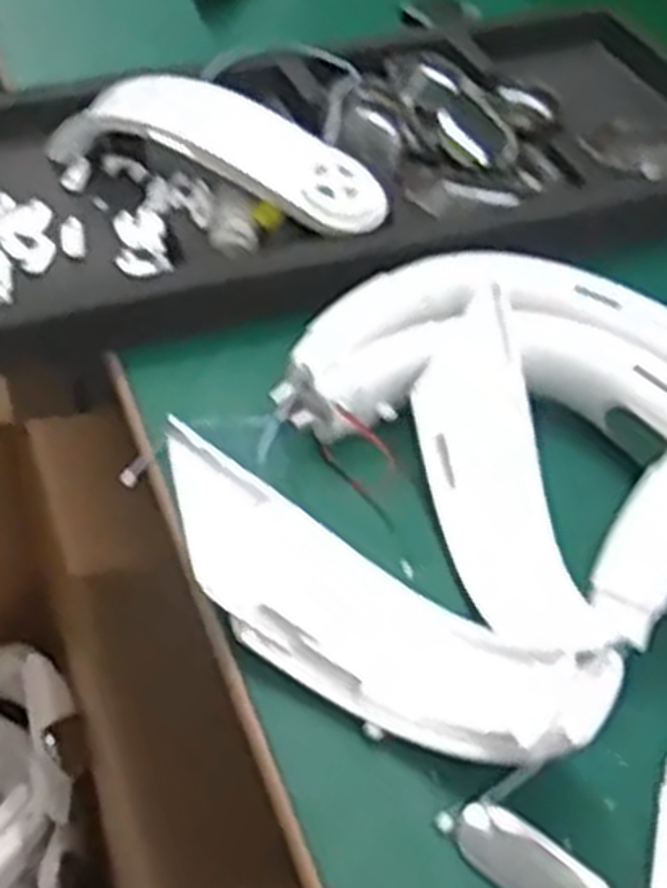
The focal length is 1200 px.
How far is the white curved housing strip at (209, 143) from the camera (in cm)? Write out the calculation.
Edges: (59, 126), (389, 213)
True span ≈ 17.9 cm
Span in pixels = √((389 - 59)² + (213 - 126)²) = 341 px
Depth = focal length · true span / span in pixels = 1200 · 17.9 / 341 = 63.0 cm
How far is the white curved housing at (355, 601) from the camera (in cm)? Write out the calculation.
Edges: (170, 467), (616, 701)
True span ≈ 18.4 cm
Span in pixels = √((616 - 170)² + (701 - 467)²) = 504 px
Depth = focal length · true span / span in pixels = 1200 · 18.4 / 504 = 43.8 cm
